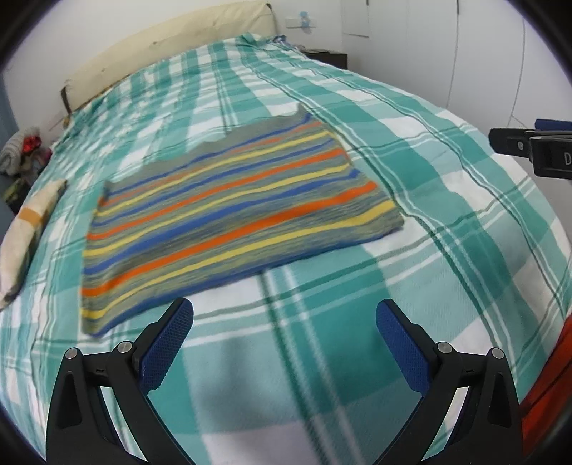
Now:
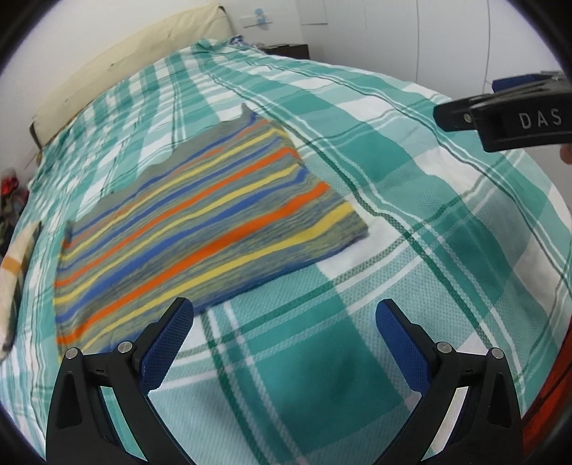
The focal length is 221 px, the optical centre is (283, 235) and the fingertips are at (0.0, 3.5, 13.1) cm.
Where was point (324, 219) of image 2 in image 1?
[372, 210]
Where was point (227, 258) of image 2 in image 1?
[288, 229]
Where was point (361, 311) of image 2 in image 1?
[396, 284]
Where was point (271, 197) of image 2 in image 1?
[329, 186]
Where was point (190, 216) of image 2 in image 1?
[252, 190]
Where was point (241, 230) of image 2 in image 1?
[303, 208]
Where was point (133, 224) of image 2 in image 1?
[188, 190]
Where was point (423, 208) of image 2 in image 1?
[444, 216]
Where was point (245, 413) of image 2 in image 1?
[295, 364]
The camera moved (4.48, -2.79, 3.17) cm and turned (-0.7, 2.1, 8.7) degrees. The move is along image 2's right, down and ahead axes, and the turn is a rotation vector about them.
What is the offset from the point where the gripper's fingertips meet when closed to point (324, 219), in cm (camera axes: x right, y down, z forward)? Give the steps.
Same point in image 1: (372, 210)
Lens distortion: too large to triangulate
Depth ≈ 20.0 cm
Right of the camera = (x − centre x) × depth ÷ focal length = (324 − 283) × 20.0 ÷ 221 = 3.7 cm
Down from the camera = (y − centre y) × depth ÷ focal length = (219 − 235) × 20.0 ÷ 221 = -1.4 cm
Offset = (right, down, depth) − fingertips = (3.7, -1.4, 20.0) − (0.0, 3.5, 13.1) = (3.7, -4.9, 6.9) cm
Would closing now pinch that exact spot? no
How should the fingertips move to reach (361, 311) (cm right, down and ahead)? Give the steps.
Same point in image 1: (396, 284)
Lens distortion: large, but it has little effect on this depth
Without the rotation = (396, 284) rotated by (0.7, -2.1, -8.7) degrees = (391, 264)
Disparity in y = 264 − 311 = -47 px
Pixels from centre = 264 − 235 = 29 px
Depth = (focal length × move down − pixels from centre × move ahead) ÷ disparity = (221 × (-2.79) − 29 × 3.17) ÷ (-47) = (-616.59 − 91.93) ÷ (-47) = -708.52 ÷ (-47) = 15.1 cm
Right of the camera ≈ 5.8 cm
Down from the camera ≈ 5.7 cm
Offset = (right, down, depth) − fingertips = (5.8, 5.7, 15.1) − (0.0, 3.5, 13.1) = (5.8, 2.2, 2.0) cm
Would closing now pinch that exact spot? no
